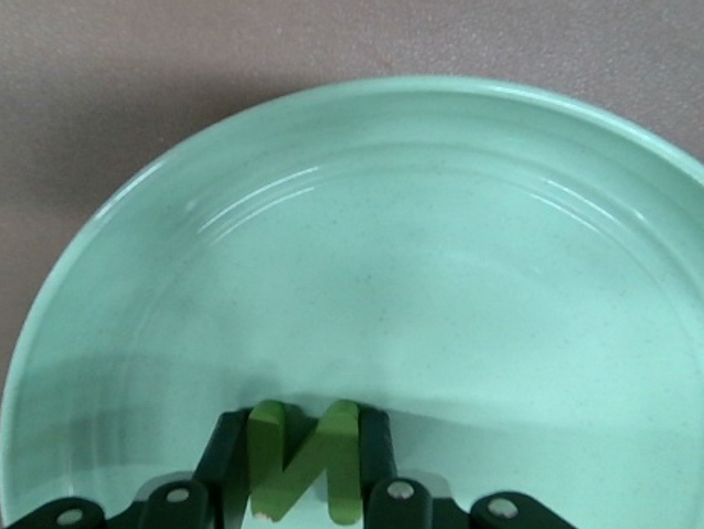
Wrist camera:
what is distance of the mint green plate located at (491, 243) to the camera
Approximately 145 mm.

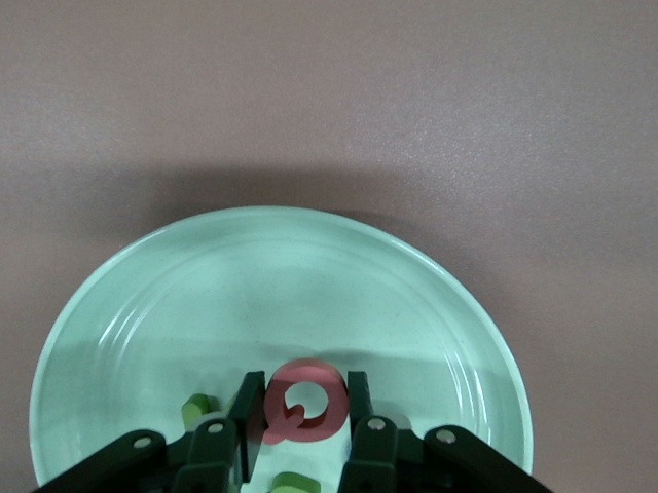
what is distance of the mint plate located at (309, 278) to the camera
Approximately 163 mm.

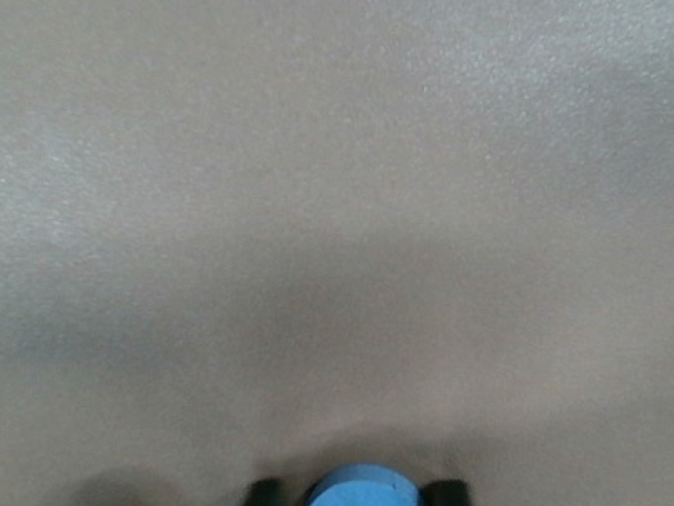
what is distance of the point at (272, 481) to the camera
Approximately 155 mm.

